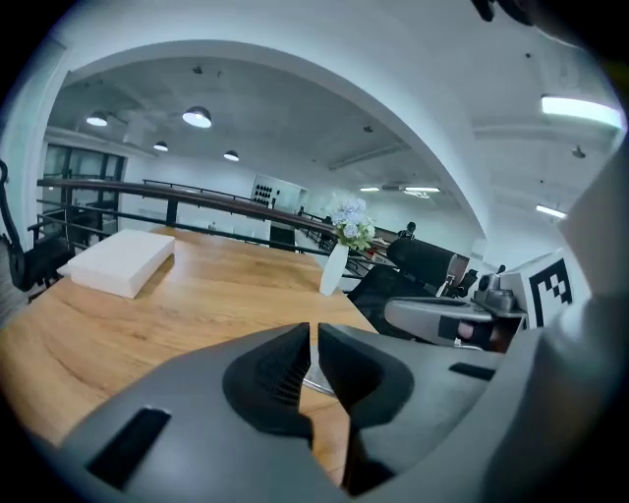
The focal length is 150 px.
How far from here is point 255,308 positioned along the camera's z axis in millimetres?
386

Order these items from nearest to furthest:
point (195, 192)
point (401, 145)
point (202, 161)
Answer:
point (195, 192), point (401, 145), point (202, 161)

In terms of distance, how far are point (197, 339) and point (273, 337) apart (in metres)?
0.287

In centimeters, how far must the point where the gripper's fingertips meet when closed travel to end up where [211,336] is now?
29.4

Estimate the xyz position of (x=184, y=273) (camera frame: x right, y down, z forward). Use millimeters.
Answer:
(-428, 75, 400)

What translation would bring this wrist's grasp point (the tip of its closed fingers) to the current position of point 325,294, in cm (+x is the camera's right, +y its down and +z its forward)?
(4.2, 12.0, 47.2)

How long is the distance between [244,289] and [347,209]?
419 millimetres

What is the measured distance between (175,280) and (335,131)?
4.422m

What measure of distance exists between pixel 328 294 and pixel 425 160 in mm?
2034

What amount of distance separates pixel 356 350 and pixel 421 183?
5488 mm

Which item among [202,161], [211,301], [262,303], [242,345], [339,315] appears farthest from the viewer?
[202,161]

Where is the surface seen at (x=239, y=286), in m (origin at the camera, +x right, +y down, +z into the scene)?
(-0.245, 0.117, 0.456)

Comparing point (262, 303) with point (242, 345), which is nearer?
point (242, 345)

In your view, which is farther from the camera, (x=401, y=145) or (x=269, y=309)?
(x=401, y=145)

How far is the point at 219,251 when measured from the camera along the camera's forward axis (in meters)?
0.640

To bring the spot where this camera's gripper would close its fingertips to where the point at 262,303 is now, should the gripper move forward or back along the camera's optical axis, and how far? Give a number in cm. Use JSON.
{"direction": "forward", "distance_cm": 31.0}

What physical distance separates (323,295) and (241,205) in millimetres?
770

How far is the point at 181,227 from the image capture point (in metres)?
0.789

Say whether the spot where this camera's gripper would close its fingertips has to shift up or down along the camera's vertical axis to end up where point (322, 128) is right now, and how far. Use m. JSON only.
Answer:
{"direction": "up", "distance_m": 3.290}

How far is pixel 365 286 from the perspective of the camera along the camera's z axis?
2.631 feet

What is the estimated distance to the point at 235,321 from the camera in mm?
317

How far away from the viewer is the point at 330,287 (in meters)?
0.574

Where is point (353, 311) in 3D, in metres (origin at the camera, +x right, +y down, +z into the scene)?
(0.148, 0.226, 0.519)

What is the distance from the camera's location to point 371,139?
310.8 cm

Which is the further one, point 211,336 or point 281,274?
point 281,274

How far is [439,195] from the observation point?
361.0 cm

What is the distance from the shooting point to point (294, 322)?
385 mm
